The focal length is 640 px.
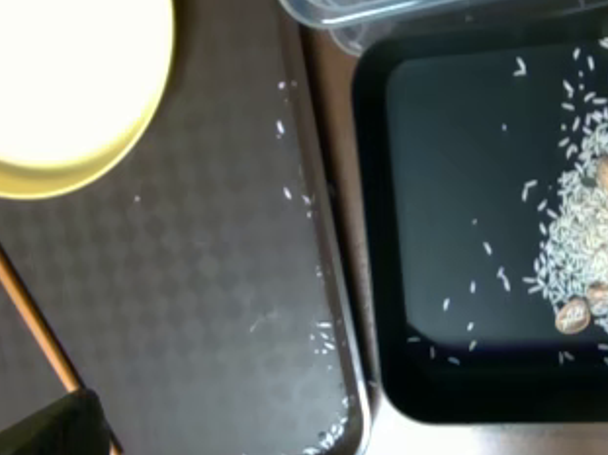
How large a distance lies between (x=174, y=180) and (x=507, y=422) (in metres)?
0.217

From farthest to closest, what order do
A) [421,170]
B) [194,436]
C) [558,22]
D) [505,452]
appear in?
[194,436] > [505,452] > [421,170] > [558,22]

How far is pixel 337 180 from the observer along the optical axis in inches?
13.23

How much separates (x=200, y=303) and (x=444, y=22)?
0.664 feet

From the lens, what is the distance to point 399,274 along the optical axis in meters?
0.335

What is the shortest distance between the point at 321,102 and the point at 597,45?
0.138 meters

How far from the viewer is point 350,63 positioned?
1.056ft

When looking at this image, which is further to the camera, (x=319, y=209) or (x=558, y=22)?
(x=319, y=209)

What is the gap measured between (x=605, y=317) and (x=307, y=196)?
0.545ft

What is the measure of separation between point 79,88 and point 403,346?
0.226 metres

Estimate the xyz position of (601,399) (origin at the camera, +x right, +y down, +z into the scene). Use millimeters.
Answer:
(152, 88, 311)

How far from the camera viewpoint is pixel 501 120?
1.003 feet

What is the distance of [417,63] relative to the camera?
12.25 inches

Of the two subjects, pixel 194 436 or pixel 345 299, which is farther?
pixel 194 436

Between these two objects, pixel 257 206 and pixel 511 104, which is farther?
pixel 257 206

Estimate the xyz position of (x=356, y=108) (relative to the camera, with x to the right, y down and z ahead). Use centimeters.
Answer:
(2.7, -5.9, 31.1)

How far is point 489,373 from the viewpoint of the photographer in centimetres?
33.3

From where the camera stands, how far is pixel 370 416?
1.147 feet

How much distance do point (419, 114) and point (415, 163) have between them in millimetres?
25

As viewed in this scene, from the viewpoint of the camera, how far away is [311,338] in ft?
1.168

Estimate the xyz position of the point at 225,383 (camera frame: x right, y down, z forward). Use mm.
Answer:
(-44, 90, 376)

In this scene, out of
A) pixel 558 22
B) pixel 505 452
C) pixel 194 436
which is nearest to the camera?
pixel 558 22

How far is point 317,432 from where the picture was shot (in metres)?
0.367
